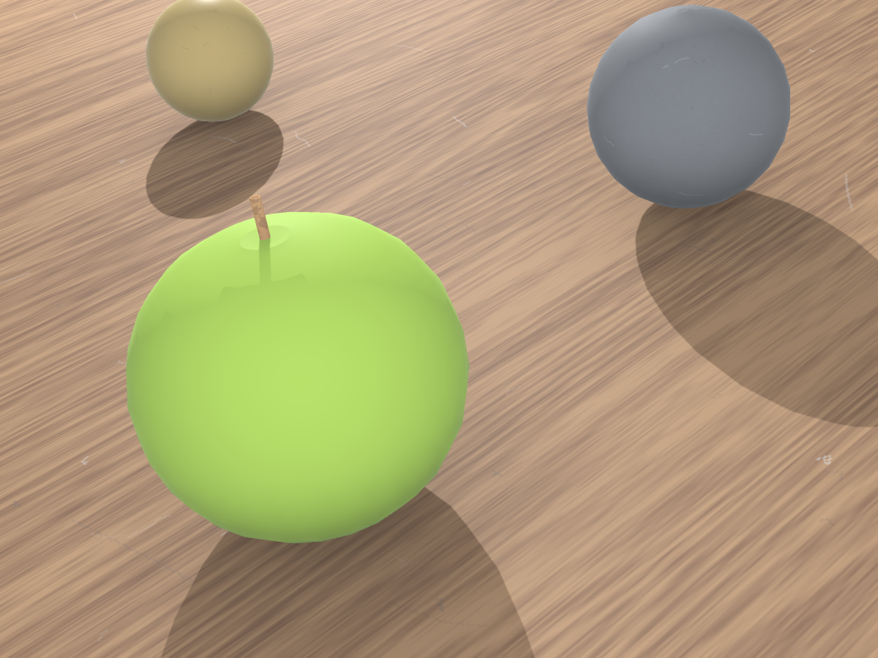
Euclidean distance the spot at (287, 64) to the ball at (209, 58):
9.7 cm
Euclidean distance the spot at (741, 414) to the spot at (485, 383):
7.3 cm
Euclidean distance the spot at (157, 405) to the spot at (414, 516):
7.3 cm
